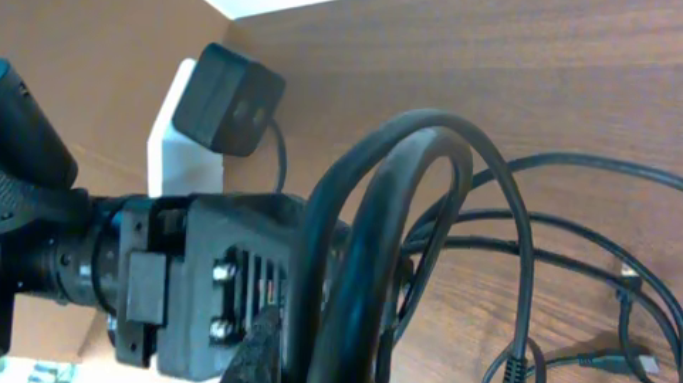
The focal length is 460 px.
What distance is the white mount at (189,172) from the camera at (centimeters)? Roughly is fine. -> 20 centimeters.
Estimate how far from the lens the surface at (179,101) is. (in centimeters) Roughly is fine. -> 19 centimeters.
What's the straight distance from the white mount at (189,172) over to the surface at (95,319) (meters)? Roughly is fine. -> 0.89 meters.
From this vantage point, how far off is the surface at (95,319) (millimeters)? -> 928 millimeters.
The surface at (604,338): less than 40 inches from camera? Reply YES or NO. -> YES.
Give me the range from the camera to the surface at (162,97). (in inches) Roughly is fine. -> 38 inches.
